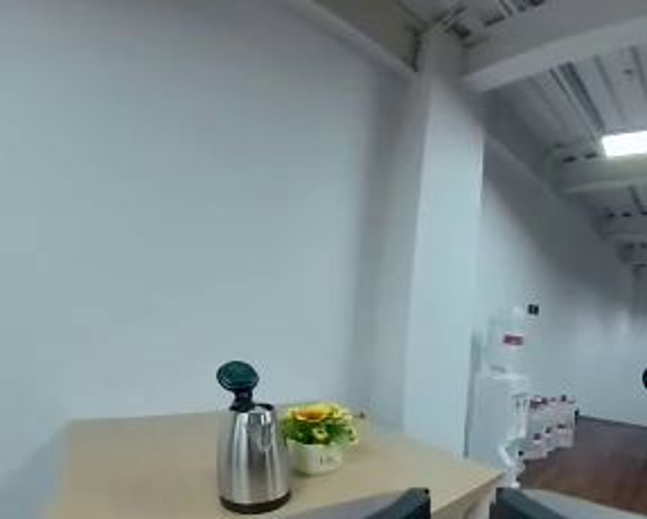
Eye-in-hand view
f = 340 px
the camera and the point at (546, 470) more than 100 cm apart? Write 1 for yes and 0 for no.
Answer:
1
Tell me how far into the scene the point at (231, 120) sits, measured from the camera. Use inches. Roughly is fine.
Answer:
59
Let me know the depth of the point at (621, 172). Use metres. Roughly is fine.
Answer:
2.39
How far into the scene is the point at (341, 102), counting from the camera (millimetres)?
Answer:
1777
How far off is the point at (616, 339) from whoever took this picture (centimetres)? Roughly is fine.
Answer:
388
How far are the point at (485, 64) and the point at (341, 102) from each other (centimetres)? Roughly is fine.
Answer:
90
